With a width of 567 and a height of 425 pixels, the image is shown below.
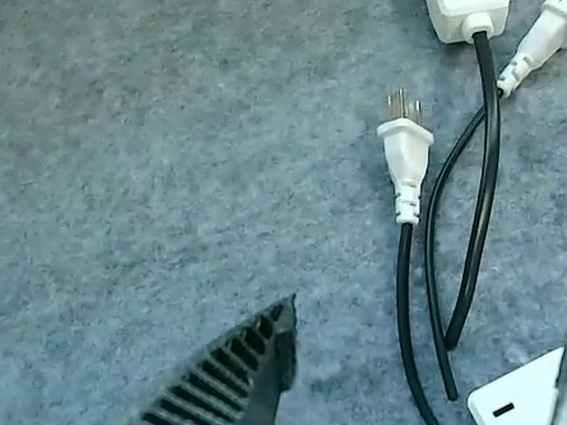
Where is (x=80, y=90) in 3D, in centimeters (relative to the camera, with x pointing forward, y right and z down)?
(28.2, -9.5, -5.7)

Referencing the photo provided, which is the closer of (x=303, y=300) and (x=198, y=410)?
(x=198, y=410)

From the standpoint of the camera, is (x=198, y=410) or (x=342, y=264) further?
(x=342, y=264)

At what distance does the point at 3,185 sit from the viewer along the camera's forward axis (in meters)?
0.27

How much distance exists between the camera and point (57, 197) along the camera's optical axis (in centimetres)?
25.9

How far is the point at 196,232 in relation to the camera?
23.4cm

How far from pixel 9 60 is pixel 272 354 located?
0.832 feet

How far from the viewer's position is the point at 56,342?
0.23 metres

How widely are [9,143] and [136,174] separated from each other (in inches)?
2.81

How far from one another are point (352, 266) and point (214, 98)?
10.2 cm

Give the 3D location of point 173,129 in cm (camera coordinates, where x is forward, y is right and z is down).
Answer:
(25.8, -4.8, -3.6)

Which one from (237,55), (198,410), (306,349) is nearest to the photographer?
(198,410)

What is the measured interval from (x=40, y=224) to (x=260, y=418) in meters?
0.18

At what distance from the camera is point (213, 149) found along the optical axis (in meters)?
0.25

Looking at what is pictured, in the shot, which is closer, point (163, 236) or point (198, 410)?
point (198, 410)

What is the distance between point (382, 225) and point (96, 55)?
0.552 ft

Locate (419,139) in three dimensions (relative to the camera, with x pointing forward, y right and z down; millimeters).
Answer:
(212, 51, -27)

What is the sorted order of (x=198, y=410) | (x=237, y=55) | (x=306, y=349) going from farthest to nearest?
(x=237, y=55) → (x=306, y=349) → (x=198, y=410)

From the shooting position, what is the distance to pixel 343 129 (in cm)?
23.5

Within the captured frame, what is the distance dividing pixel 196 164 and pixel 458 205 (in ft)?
0.36

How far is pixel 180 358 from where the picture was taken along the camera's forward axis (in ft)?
0.70

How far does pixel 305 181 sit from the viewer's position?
23.1 centimetres

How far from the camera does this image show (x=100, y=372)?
22.1cm
